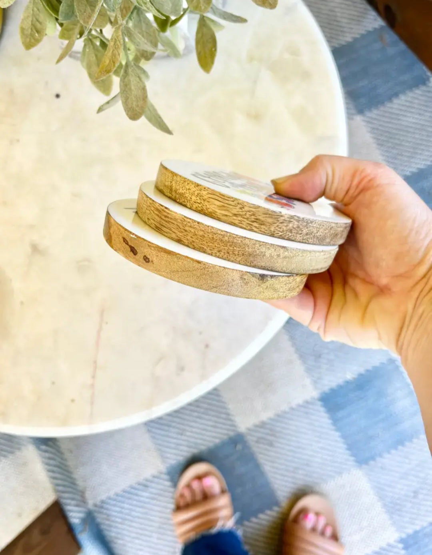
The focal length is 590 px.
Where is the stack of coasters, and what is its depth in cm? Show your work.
Position in the image: (224, 232)
Opposite edges: (107, 215), (337, 248)
Span in the image = √((337 - 107)² + (248 - 215)²) = 232 px
Real span ≈ 13.4 cm
Depth = focal length × real span / span in the image = 590 × 13.4 / 232 = 34.1 cm
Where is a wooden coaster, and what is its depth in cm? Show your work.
Position in the image: (190, 260)
Opposite edges: (105, 228), (290, 296)
Span in the image = √((290 - 105)² + (296 - 228)²) = 197 px
Real span ≈ 11.5 cm
Depth = focal length × real span / span in the image = 590 × 11.5 / 197 = 34.4 cm
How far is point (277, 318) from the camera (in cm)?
49.1
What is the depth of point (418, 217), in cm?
47.4
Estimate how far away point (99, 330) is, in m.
0.49
